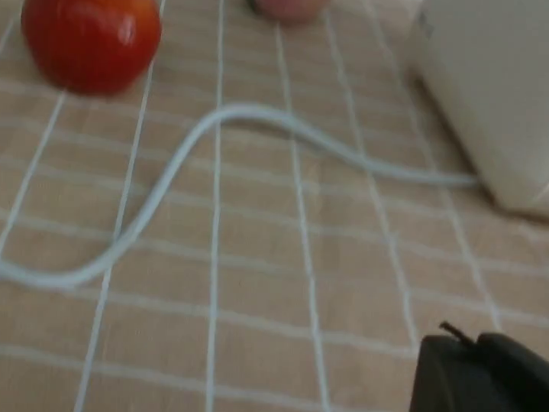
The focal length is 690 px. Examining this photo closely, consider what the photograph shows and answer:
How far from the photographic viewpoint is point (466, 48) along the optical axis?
1.563ft

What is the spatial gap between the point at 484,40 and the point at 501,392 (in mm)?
397

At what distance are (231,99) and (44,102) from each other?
0.431 ft

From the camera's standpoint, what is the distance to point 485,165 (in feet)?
1.440

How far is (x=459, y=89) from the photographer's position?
0.477 meters

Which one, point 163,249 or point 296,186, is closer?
point 163,249

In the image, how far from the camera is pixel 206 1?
0.584 m

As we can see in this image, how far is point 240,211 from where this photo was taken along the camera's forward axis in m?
0.374

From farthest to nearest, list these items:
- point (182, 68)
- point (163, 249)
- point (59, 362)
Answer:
point (182, 68) > point (163, 249) > point (59, 362)

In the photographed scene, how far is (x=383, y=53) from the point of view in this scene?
0.632m

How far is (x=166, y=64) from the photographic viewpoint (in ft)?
1.565

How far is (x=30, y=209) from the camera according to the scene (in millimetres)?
312

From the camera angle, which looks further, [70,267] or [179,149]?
[179,149]

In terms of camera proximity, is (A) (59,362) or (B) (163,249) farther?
(B) (163,249)

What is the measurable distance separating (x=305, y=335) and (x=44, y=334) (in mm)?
116

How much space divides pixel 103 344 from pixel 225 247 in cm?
9.5

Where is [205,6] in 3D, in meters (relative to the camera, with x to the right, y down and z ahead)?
(-0.058, -0.167, 0.575)

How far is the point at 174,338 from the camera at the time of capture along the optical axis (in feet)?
0.926

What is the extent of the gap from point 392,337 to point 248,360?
0.082 m

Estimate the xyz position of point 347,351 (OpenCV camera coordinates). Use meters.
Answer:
(0.032, 0.066, 0.315)

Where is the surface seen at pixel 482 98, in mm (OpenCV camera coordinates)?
(129, -67, 448)

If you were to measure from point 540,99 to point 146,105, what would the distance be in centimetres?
22.6

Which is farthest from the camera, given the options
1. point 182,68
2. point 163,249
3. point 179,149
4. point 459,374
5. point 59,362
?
point 182,68
